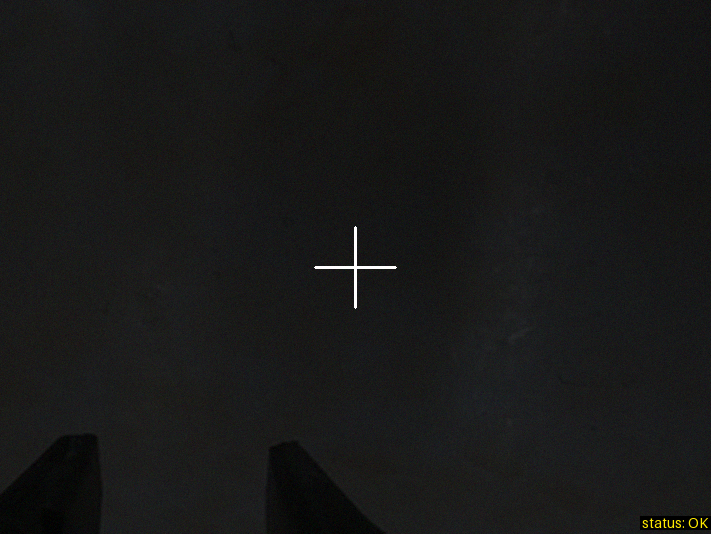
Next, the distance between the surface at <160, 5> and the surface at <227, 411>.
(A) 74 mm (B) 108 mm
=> B
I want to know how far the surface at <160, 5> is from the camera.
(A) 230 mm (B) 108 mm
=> A
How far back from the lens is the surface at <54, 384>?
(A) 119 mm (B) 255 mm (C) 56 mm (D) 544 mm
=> B
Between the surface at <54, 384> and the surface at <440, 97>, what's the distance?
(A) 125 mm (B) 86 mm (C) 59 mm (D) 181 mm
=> A
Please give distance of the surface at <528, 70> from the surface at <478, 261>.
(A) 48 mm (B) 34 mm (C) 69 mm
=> A
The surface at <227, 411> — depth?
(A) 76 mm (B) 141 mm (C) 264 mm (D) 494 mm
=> C
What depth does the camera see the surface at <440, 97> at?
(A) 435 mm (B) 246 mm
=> B
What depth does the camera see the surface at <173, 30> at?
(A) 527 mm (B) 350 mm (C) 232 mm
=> C
